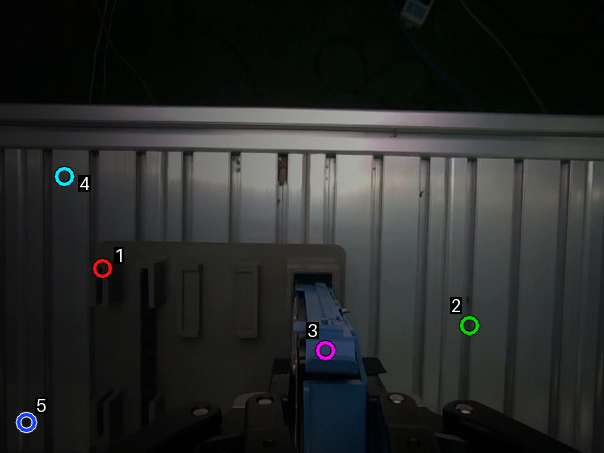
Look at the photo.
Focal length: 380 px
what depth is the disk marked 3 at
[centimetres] 12.7
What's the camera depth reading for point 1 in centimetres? 28.5
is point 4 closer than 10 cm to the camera nope
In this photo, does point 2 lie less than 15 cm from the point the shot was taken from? nope
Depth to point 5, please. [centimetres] 32.1
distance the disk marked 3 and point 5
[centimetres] 33.8
